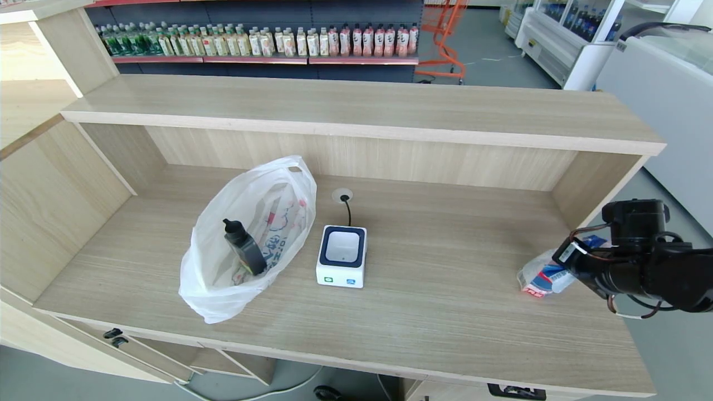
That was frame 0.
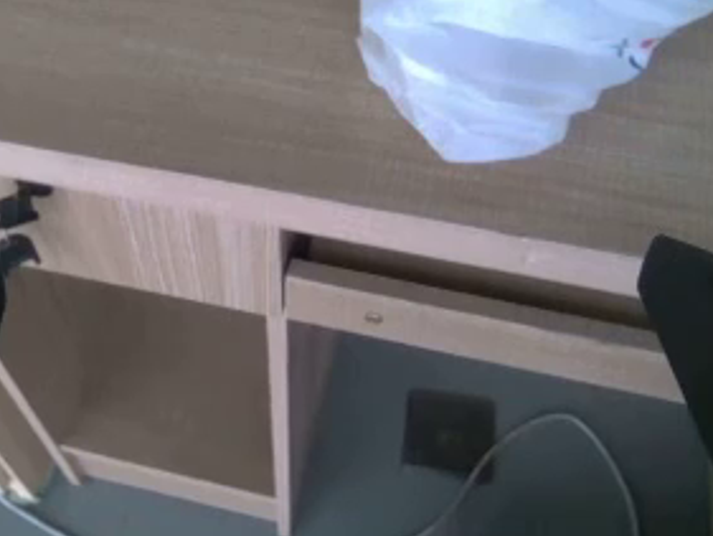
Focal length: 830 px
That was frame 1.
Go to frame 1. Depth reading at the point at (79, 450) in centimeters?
91.1 cm.
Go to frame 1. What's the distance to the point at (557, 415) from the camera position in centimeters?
111.4 cm.
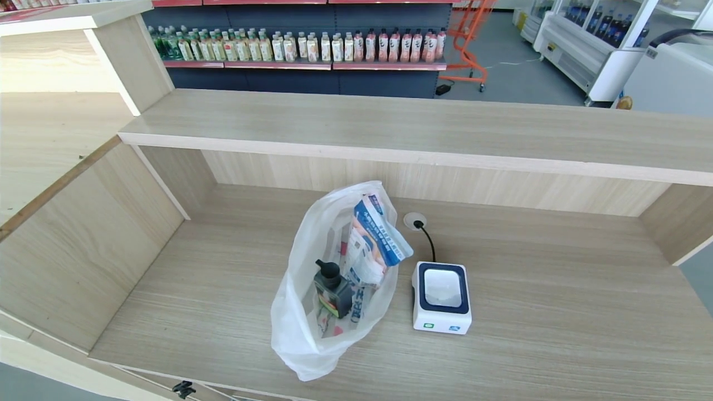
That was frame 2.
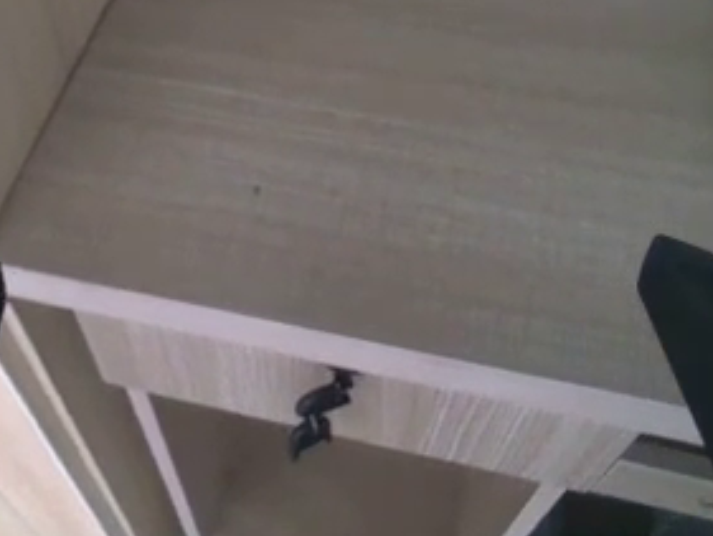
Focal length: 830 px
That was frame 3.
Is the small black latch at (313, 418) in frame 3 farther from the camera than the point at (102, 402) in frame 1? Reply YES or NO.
NO.
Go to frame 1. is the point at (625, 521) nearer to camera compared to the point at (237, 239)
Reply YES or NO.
NO.
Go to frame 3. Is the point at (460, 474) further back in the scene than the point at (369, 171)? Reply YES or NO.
YES.
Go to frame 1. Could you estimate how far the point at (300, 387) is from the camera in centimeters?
72.7 cm.
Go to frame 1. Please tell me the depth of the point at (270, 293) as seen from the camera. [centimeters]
50.7 cm.
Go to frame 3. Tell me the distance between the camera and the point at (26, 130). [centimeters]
39.1 cm.
